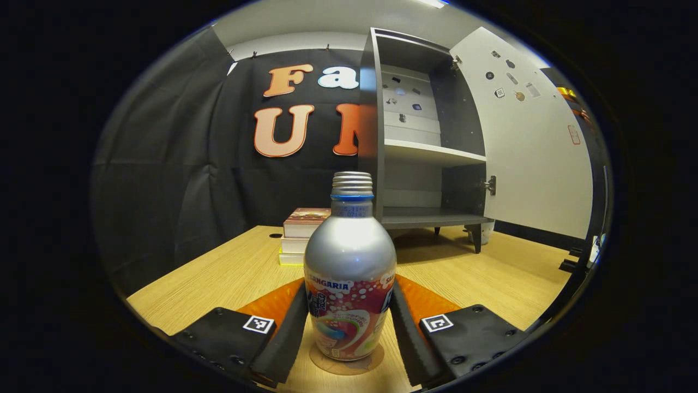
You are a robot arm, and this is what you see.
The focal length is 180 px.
[request] What distance separates the bottle @ x=350, y=273 from the camera?
a. 6 inches
b. 20 inches
c. 11 inches
d. 3 inches
[reply] d
[request] Any idea how far the bottle @ x=350, y=273 is from the spot at pixel x=284, y=261?
a. 9 inches
b. 15 inches
[reply] b
[request] From the camera's point of view, how much farther is the spot at pixel x=248, y=166 than the spot at pixel x=322, y=240?
a. 7 inches
b. 13 inches
c. 27 inches
[reply] c
